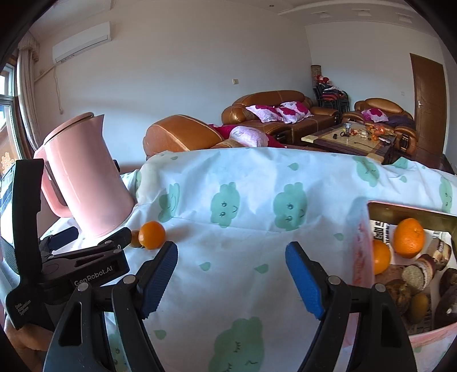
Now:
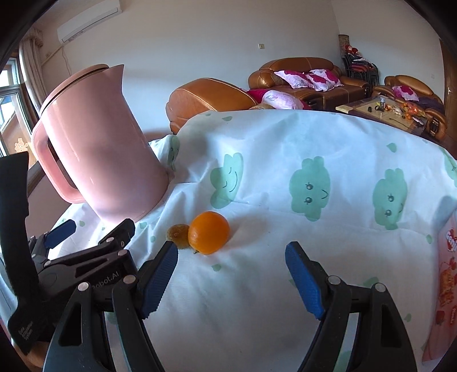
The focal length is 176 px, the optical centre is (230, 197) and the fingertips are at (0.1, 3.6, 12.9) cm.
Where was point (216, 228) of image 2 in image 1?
[156, 232]
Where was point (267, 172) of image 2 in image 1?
[196, 196]
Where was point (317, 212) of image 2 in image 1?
[228, 222]
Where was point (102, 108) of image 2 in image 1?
[88, 148]
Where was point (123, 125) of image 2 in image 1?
[103, 161]
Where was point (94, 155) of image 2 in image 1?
[81, 182]
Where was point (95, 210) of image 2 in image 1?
[79, 223]
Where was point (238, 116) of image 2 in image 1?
[181, 156]
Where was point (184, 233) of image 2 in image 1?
[137, 235]
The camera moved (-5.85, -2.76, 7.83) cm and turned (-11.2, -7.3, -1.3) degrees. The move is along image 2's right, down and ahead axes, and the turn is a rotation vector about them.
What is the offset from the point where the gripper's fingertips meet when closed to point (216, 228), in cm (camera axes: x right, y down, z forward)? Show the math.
Same point in image 1: (156, 232)
Lens distortion: too large to triangulate
Estimated depth ≈ 14.8 cm
Right of the camera = (x - centre x) × depth / focal length = (216 - 230) × 14.8 / 176 = -1.2 cm
Down from the camera = (y - centre y) × depth / focal length = (228 - 197) × 14.8 / 176 = 2.6 cm
Offset = (right, down, depth) - fingertips = (-1.2, 2.6, 14.8) - (0.1, 3.6, 12.9) = (-1.3, -1.0, 1.9) cm
If I closed now, would that point be between the fingertips? no
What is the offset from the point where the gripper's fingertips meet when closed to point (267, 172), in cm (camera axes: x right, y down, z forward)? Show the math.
Same point in image 1: (196, 196)
Lens distortion: small
With the camera's turn undone = (196, 196) rotated by (11.2, 7.3, 1.3) degrees = (219, 161)
Shift in x = 219 - 267 = -48 px
Pixels from centre = 219 - 230 = -11 px
Depth = (focal length × move right - pixels from centre × move ahead) / shift = (176 × (-5.85) - (-11) × 7.83) / (-48) = (-1029.6 - (-86.13)) / (-48) = -943.47 / (-48) = 19.7 cm
Right of the camera = (x - centre x) × depth / focal length = (267 - 230) × 19.7 / 176 = 4.1 cm
Down from the camera = (y - centre y) × depth / focal length = (172 - 197) × 19.7 / 176 = -2.8 cm
Offset = (right, down, depth) - fingertips = (4.1, -2.8, 19.7) - (0.1, 3.6, 12.9) = (4.0, -6.4, 6.8) cm
If I closed now, would that point be between the fingertips? no
